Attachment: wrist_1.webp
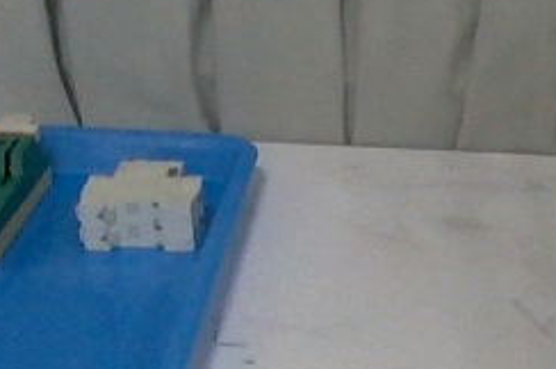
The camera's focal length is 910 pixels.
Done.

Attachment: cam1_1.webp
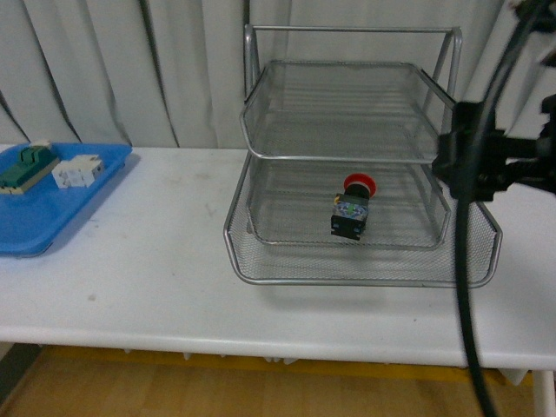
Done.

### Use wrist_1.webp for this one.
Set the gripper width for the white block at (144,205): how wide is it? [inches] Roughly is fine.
3 in

